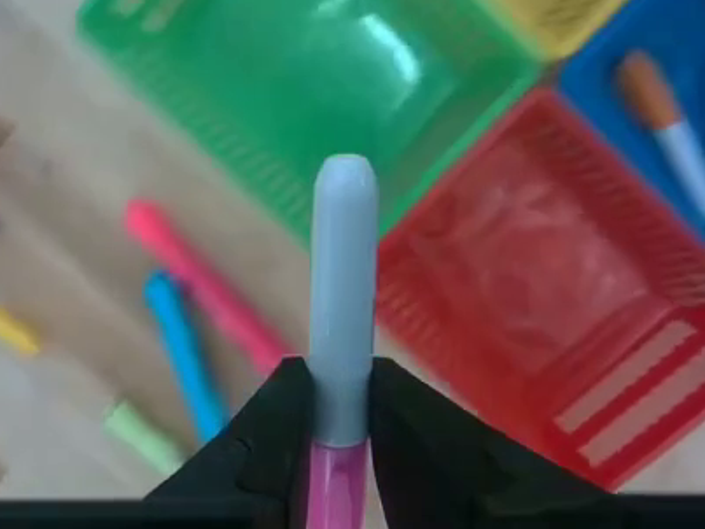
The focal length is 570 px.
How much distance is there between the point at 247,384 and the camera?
31.1cm

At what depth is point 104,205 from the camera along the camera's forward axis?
0.951ft

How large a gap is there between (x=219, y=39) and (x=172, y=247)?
10.5 cm

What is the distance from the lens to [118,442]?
1.042 feet

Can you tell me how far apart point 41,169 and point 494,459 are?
0.961 ft

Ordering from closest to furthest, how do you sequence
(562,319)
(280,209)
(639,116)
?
1. (280,209)
2. (639,116)
3. (562,319)

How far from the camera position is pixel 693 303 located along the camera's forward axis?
0.29 meters

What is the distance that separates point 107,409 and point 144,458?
37 mm

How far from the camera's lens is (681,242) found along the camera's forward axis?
24.7cm

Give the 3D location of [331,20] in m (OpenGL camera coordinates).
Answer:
(-0.011, 0.116, -0.274)

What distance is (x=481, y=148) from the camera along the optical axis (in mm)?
233

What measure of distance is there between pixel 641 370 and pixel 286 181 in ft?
0.64

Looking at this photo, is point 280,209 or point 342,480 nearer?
point 342,480

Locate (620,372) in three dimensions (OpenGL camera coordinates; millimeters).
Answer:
(134, -55, -302)

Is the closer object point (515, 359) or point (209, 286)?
point (209, 286)

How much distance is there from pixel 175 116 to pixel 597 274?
0.22m

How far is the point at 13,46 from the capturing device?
0.894ft

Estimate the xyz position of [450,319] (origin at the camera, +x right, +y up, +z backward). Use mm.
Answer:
(50, -29, -303)

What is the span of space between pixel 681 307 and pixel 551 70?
14.6 centimetres

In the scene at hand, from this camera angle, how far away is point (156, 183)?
0.29 meters

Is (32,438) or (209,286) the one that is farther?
(32,438)

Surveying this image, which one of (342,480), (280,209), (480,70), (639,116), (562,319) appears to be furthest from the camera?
(562,319)

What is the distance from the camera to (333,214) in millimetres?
91
